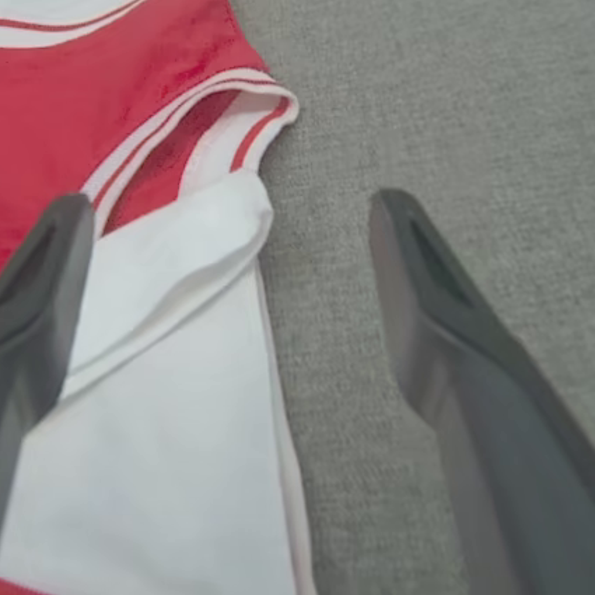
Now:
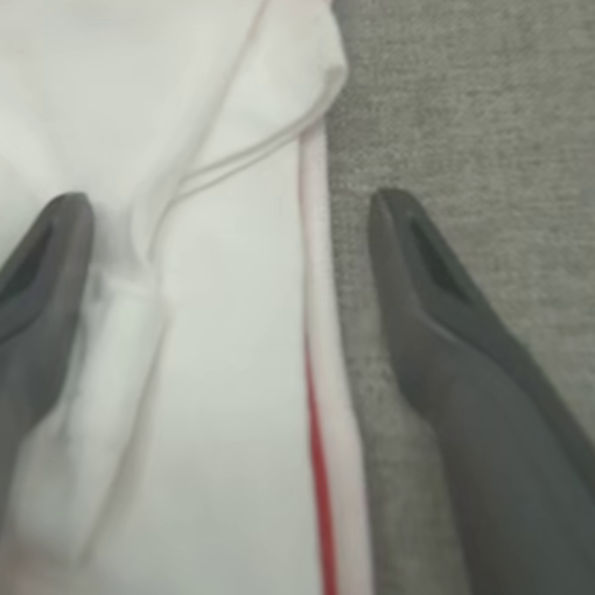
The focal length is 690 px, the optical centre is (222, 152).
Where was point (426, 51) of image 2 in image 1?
[315, 173]
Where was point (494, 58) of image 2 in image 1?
[355, 173]
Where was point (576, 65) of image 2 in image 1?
[402, 172]
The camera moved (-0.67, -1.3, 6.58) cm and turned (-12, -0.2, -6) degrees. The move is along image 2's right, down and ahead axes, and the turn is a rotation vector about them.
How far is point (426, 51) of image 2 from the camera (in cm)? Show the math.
In image 1: (315, 173)
Lens distortion: small
Corrected for the turn = (315, 173) rotated by (12, 0.2, 6) degrees = (324, 37)
Parallax in x = 324 - 426 = -102 px
Pixels from centre = 324 - 222 = 102 px
Depth = (focal length × move right - pixels from centre × move ahead) / parallax = (690 × (-0.67) - 102 × 6.58) / (-102) = (-462.3 - 671.16) / (-102) = -1133.46 / (-102) = 11.1 cm
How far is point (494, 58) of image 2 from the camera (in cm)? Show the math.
In image 1: (355, 173)
Lens distortion: small
Corrected for the turn = (355, 173) rotated by (12, 0.2, 6) degrees = (364, 42)
Parallax in x = 364 - 494 = -130 px
Pixels from centre = 364 - 222 = 142 px
Depth = (focal length × move right - pixels from centre × move ahead) / parallax = (690 × (-0.67) - 142 × 6.58) / (-130) = (-462.3 - 934.36) / (-130) = -1396.66 / (-130) = 10.7 cm
